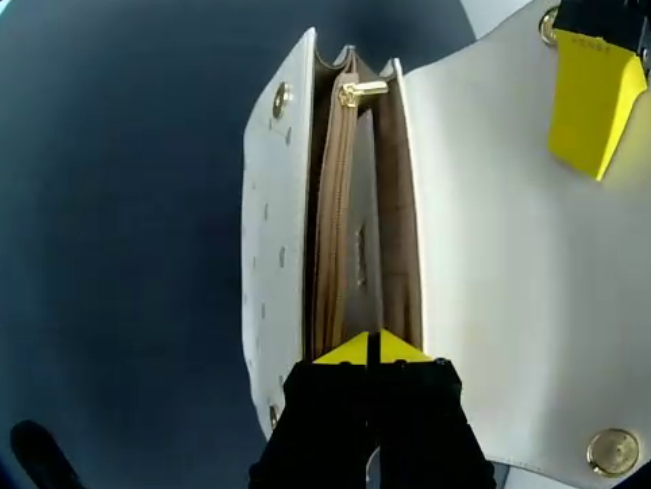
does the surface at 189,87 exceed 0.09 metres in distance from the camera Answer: Yes.
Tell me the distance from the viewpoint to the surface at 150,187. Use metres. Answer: About 0.197 metres.
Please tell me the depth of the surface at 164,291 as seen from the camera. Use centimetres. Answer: About 19.5 centimetres.
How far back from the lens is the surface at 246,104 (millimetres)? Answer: About 223 millimetres.
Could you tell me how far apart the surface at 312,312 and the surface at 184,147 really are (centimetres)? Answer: About 18.3 centimetres.
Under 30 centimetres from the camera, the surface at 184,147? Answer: Yes.
